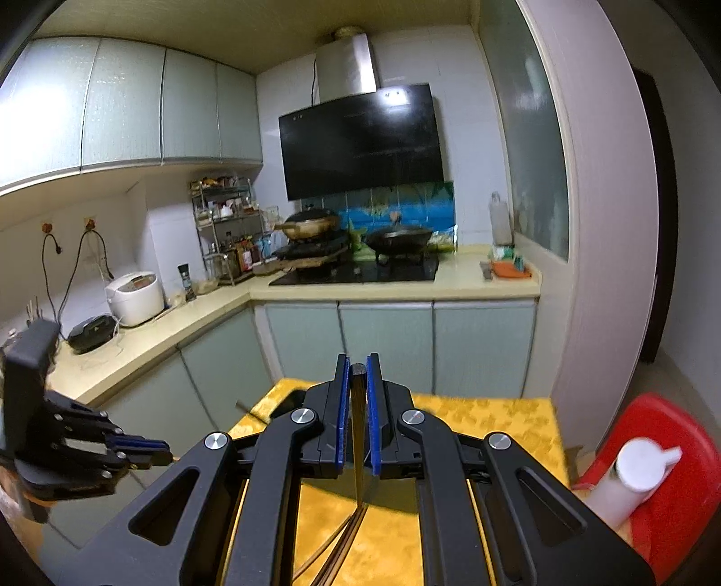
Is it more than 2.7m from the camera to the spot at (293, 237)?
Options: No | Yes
No
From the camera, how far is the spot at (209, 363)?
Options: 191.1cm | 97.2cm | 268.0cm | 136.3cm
97.2cm
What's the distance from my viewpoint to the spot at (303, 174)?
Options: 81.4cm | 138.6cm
138.6cm
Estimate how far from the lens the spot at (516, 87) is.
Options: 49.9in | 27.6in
27.6in
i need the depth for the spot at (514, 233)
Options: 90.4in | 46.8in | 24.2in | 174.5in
46.8in
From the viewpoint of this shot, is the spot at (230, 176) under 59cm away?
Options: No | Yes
No
